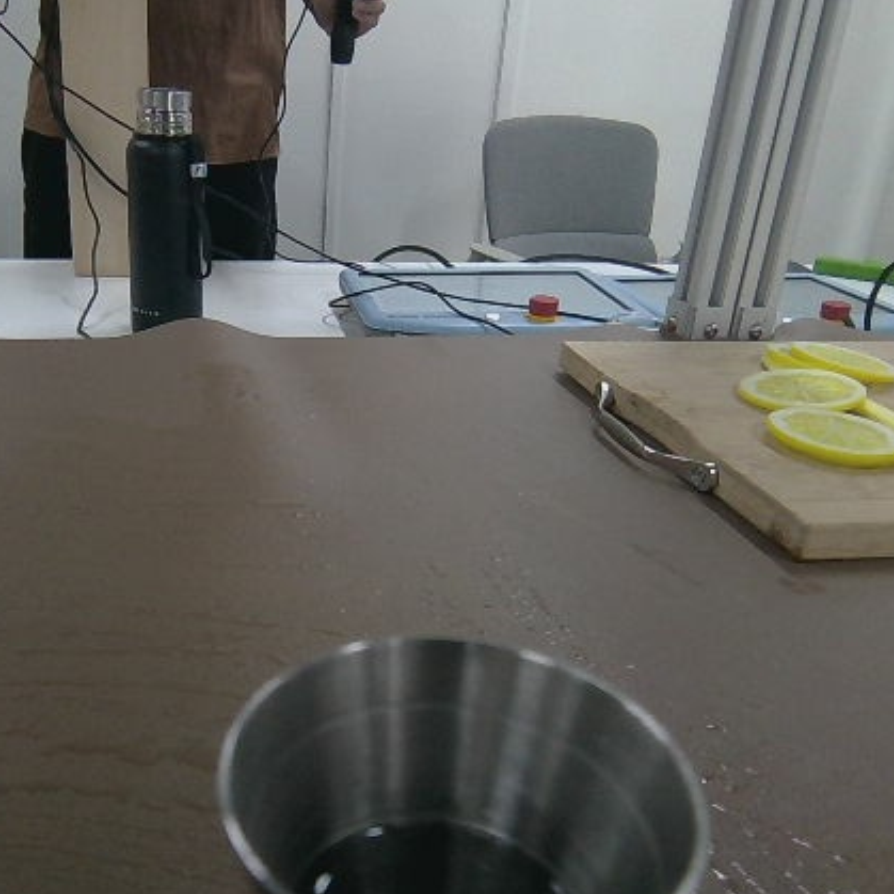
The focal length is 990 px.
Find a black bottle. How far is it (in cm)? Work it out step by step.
Position in the image: (169, 250)
Endpoints: (128, 209), (200, 207)
Span in the image = sqrt((200 - 128)**2 + (209 - 207)**2) = 72 px
True span ~ 6.8 cm
Depth = focal length * true span / span in the image = 990 * 6.8 / 72 = 93.5 cm
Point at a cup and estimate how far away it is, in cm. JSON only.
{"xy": [453, 811], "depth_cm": 14.5}
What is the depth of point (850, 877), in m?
0.243
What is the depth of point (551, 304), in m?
0.963
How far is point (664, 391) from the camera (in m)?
0.515
